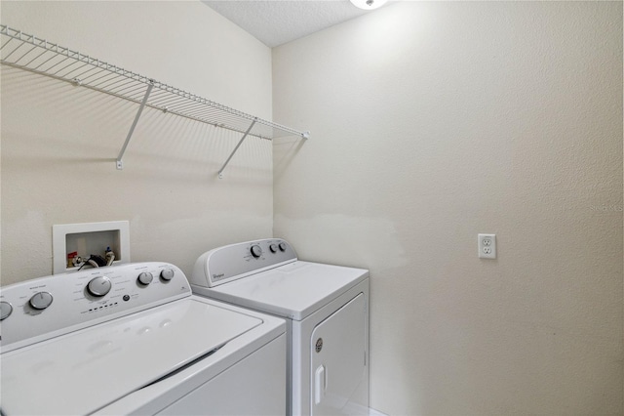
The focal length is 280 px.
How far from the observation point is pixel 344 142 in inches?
72.3

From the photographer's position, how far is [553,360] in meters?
1.28

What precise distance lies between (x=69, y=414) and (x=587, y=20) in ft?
7.15

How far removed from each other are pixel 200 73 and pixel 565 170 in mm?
1943

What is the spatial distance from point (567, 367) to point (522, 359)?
0.17 metres

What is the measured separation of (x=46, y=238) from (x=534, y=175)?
2.10 m

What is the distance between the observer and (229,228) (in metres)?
1.84

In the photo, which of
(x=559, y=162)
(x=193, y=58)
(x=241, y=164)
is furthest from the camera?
(x=241, y=164)

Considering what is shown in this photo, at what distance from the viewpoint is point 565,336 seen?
4.12 ft

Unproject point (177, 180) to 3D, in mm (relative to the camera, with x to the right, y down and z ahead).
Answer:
(-744, -154, 1549)

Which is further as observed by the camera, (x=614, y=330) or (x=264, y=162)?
(x=264, y=162)

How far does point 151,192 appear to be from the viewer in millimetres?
1426

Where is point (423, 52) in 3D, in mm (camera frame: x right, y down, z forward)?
(627, -874, 1568)

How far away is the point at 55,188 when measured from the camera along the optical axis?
43.8 inches

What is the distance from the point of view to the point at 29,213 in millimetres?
1055

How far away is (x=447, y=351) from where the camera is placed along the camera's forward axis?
1.52 meters

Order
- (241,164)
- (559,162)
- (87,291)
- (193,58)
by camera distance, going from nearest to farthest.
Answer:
1. (87,291)
2. (559,162)
3. (193,58)
4. (241,164)

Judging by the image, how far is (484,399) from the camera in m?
1.42

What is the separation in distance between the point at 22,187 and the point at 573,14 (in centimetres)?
235

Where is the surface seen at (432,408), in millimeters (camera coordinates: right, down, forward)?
(672, 1118, 1558)

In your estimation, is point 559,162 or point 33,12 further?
point 559,162

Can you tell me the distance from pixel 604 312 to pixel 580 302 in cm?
8

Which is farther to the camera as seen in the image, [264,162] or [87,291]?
[264,162]
